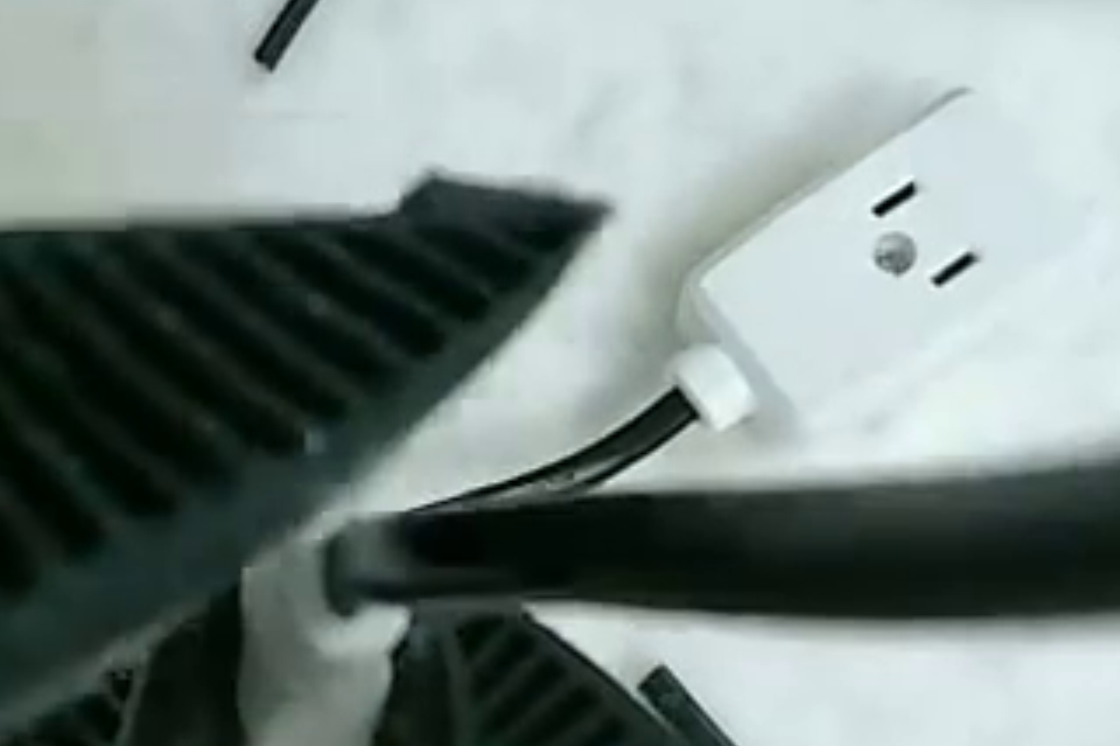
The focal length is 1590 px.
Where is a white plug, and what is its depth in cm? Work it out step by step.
Position in the image: (922, 243)
Endpoints: (690, 401), (1036, 169)
Size in pixels = √((1036 - 690)² + (401 - 169)²) = 417 px
Physical size ≈ 5.5 cm
Depth = focal length · physical size / size in pixels = 1590 · 5.5 / 417 = 21.0 cm
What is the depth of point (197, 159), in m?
0.257
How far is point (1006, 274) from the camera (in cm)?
21.1
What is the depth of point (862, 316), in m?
0.212
